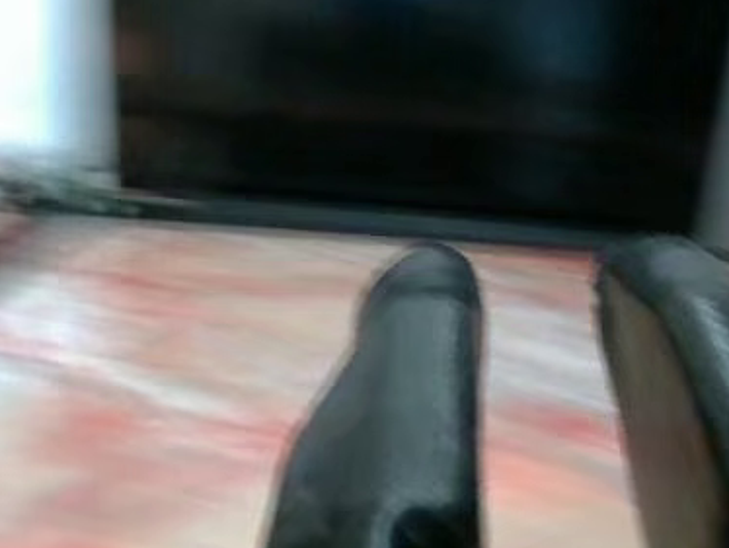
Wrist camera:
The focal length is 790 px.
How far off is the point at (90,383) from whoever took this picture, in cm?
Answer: It's 58 centimeters away.
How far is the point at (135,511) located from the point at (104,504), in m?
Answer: Around 0.02 meters, point to point.
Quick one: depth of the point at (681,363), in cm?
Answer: Close to 7 centimeters.
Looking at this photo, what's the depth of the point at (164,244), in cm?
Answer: Close to 98 centimeters.
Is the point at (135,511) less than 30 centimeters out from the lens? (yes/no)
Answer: No
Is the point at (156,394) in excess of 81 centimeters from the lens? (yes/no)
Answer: No
